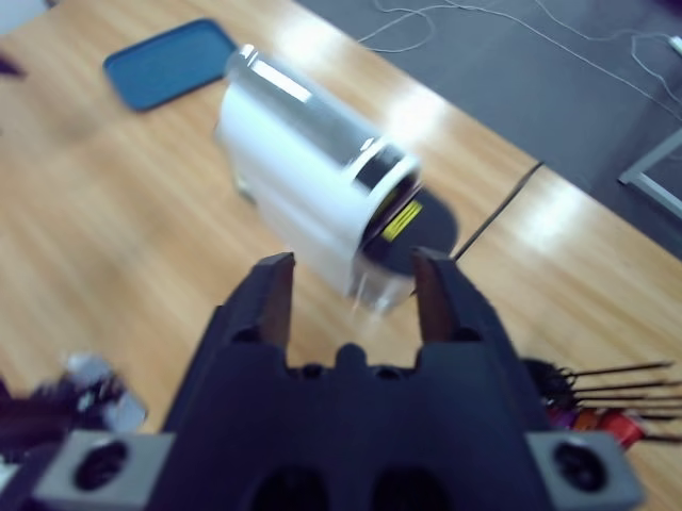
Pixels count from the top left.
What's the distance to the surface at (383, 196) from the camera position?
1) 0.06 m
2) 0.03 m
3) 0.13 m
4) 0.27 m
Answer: 4
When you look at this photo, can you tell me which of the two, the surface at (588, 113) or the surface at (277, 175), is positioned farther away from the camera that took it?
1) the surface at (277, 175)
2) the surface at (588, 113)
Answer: 2
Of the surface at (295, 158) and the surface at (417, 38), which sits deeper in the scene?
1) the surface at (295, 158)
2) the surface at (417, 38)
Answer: 2
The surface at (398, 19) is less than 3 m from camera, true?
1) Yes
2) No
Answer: 1
